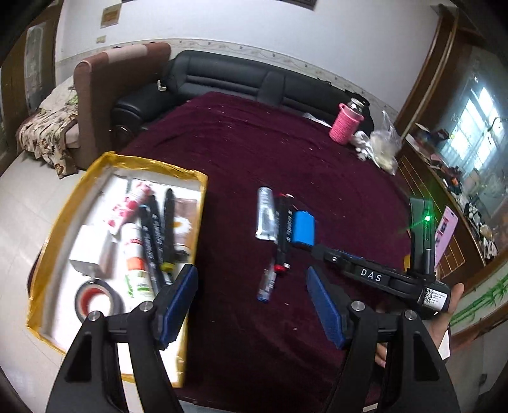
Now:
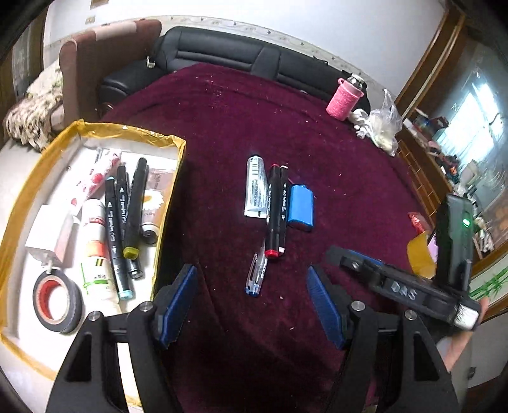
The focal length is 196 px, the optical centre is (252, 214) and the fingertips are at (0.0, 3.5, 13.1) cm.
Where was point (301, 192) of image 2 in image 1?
[304, 217]
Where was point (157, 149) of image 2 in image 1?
[182, 181]
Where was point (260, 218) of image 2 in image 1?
[269, 240]
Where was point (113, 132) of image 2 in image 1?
[142, 165]
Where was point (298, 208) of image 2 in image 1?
[302, 231]
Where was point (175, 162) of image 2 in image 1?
[199, 193]
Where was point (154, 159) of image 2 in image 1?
[179, 190]
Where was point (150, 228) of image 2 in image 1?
[182, 248]
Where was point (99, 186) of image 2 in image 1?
[135, 212]
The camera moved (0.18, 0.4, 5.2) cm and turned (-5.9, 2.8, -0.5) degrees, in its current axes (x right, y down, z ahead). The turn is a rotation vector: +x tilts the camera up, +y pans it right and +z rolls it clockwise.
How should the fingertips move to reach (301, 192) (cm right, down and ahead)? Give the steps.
Same point in image 1: (304, 217)
Lens distortion: small
Without the rotation = (304, 217) rotated by (5.9, -2.8, 0.5) degrees = (294, 197)
Shift in x = 294 − 301 = -7 px, too small to triangulate
Estimated depth ≈ 27.0 cm
Right of the camera ≈ 6.9 cm
Down from the camera ≈ -3.1 cm
Offset = (right, down, depth) − fingertips = (6.9, -3.1, 27.0) − (0.0, 3.5, 13.1) = (6.9, -6.6, 13.9) cm
Between the fingers? no
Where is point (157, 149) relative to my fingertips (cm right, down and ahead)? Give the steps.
Same point in image 1: (182, 181)
Lens distortion: too large to triangulate
Estimated depth ≈ 23.0 cm
Right of the camera ≈ -12.7 cm
Down from the camera ≈ -8.7 cm
Offset = (right, down, depth) − fingertips = (-12.7, -8.7, 23.0) − (0.0, 3.5, 13.1) = (-12.7, -12.2, 9.9) cm
Between the fingers? no
